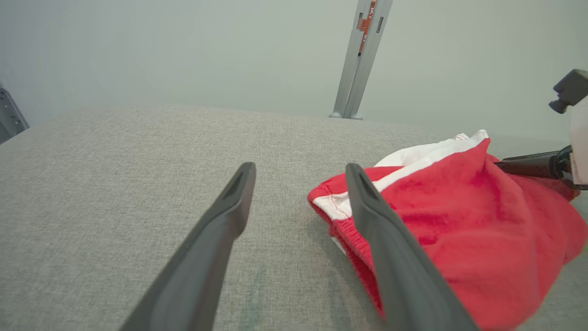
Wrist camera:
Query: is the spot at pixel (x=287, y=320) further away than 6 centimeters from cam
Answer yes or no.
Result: yes
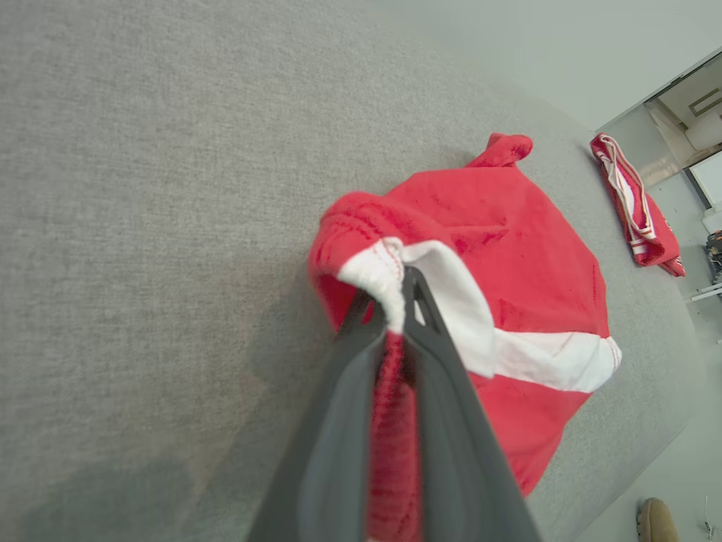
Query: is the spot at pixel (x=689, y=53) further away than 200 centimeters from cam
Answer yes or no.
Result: no
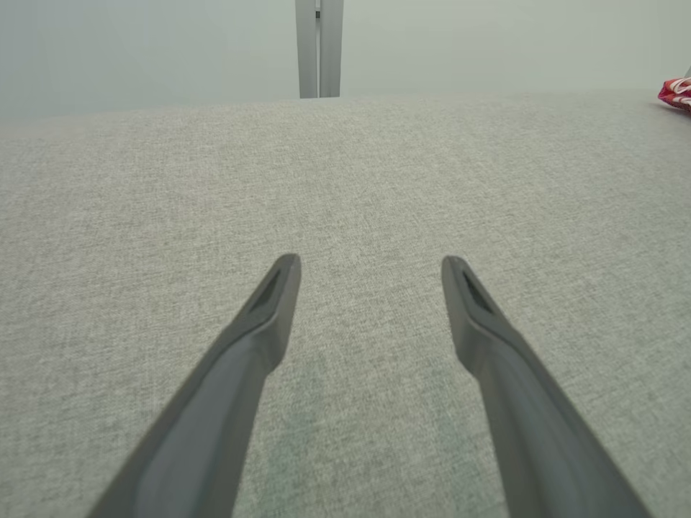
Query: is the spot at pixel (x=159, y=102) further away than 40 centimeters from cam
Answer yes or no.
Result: yes
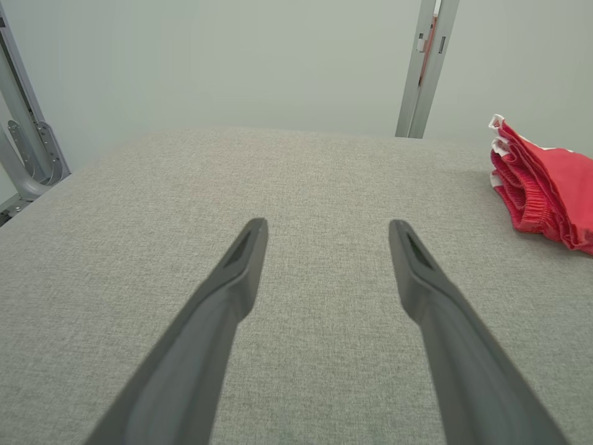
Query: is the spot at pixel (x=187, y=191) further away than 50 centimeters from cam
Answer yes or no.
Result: no
